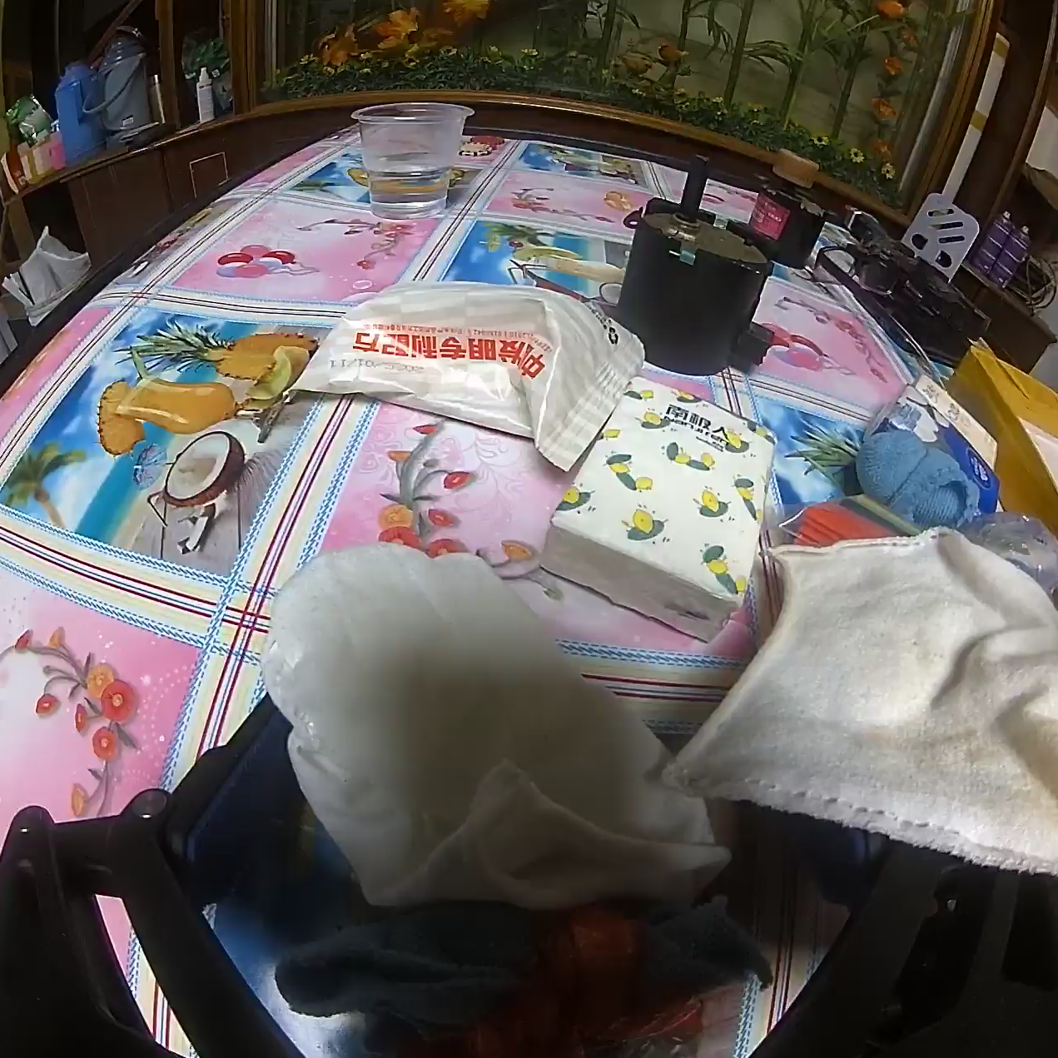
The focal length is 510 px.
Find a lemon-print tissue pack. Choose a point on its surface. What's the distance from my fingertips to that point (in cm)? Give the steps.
Where the fingertips would meet: pixel (526, 676), depth ~ 13.1 cm
Lemon-print tissue pack: pixel (668, 499), depth ~ 12.9 cm
Forward = object depth - fingertip depth = 12.9 - 13.1 = -0.2 cm
Right of the fingertips ~ 3.7 cm
Down from the fingertips ~ -4.6 cm
Distance = sqrt(forward**2 + right**2 + down**2) = sqrt((-0.2)**2 + 3.7**2 + (-4.6)**2) = 5.9 cm
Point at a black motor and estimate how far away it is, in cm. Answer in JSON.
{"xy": [697, 291], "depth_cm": 17.4}
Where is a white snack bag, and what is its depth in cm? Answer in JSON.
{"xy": [472, 358], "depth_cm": 16.5}
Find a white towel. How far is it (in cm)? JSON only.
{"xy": [938, 699], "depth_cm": 7.5}
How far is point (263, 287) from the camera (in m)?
0.212
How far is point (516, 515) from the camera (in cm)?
15.4
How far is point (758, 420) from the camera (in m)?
0.196
